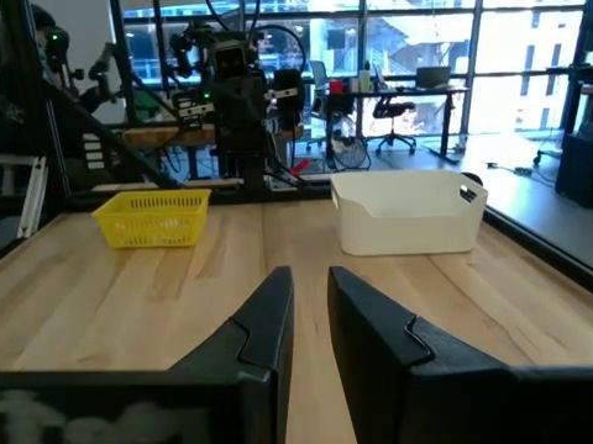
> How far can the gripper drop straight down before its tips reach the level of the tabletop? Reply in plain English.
The drop is 0.182 m.
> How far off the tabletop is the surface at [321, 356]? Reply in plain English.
It's 0.000 m up.
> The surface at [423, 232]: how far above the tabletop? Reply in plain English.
Its height is 0.035 m.
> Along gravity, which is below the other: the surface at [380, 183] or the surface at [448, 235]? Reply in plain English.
The surface at [448, 235] is lower.
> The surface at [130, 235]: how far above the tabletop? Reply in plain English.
It's 0.024 m up.
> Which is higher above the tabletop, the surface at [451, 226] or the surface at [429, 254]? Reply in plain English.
The surface at [451, 226] is higher.
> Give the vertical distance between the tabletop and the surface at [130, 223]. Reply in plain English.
It's 0.043 m up.
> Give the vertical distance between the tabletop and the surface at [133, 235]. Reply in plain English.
Its height is 0.024 m.
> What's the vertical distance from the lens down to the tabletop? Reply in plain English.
It's 0.239 m up.
